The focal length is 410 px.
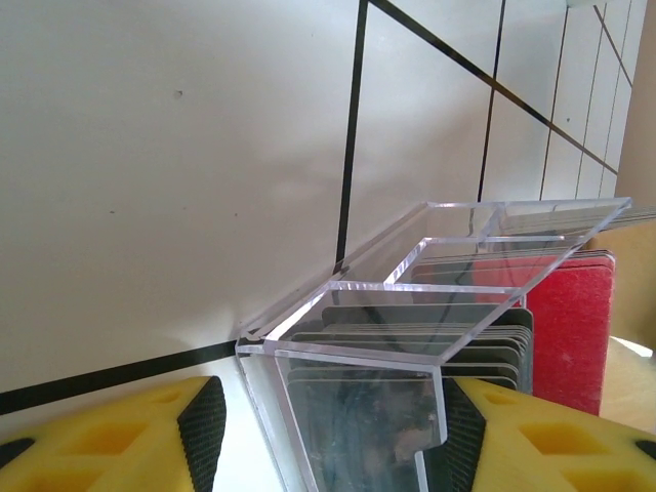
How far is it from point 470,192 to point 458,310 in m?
0.107

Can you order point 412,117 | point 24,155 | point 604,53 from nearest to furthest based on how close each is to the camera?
point 24,155 < point 412,117 < point 604,53

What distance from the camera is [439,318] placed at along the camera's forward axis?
0.318ft

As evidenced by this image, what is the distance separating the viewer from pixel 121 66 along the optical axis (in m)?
0.074

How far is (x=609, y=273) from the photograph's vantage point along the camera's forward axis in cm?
10.8

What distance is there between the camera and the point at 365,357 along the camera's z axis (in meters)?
0.088

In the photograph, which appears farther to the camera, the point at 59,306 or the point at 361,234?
the point at 361,234

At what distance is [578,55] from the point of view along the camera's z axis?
11.40 inches

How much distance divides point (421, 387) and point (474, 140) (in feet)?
0.439

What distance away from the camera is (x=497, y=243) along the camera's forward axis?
125mm

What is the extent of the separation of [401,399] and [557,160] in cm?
26.4

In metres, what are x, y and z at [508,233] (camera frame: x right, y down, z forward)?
(0.058, -0.005, 0.129)

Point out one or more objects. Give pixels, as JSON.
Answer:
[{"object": "clear rack", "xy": [410, 308]}]

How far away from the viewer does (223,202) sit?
0.309 ft

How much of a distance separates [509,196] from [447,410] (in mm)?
171

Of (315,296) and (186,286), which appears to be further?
(315,296)

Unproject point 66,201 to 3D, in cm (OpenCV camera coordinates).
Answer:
(-4.6, -0.8, 7.1)

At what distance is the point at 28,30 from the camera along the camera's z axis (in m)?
0.064
